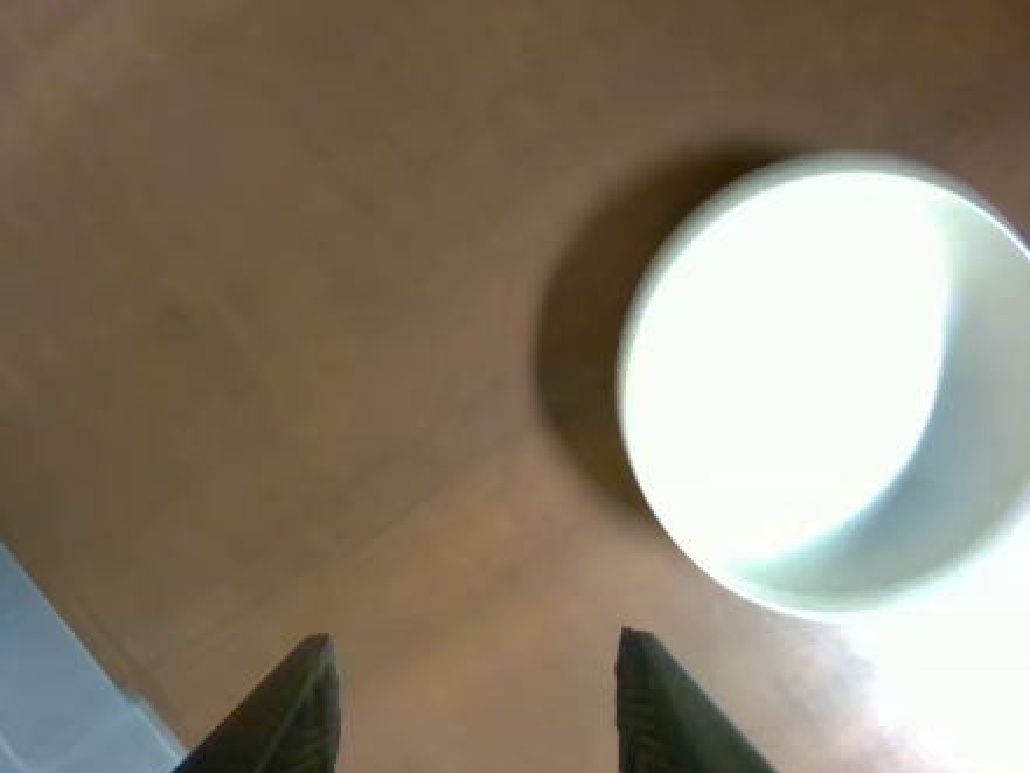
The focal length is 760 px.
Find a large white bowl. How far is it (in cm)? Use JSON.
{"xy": [848, 384], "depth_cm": 38.2}
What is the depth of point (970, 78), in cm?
37.2
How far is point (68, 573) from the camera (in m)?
0.399
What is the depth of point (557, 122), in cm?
37.7
